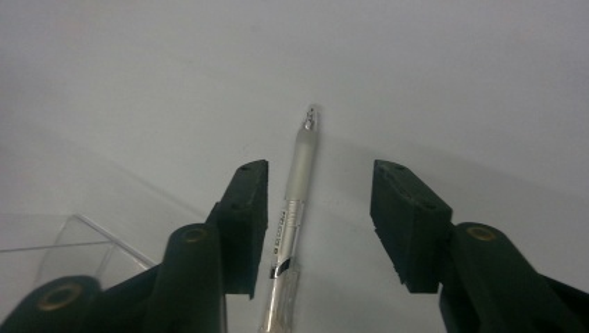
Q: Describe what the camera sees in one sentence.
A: Two dark gripper fingers are open on either side of a slim, clear and whitish pen-like item on a plain pale surface, with part of a clear plastic object at the lower left.
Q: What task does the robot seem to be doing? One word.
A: Grasping
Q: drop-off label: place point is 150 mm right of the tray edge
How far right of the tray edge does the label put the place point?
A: 150 mm
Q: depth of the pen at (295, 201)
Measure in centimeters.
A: 15.5 centimeters
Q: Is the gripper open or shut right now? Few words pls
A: Open
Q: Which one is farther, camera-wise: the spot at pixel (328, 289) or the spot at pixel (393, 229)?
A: The spot at pixel (328, 289)
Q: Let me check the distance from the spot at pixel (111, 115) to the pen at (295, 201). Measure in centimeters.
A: 14.3 centimeters
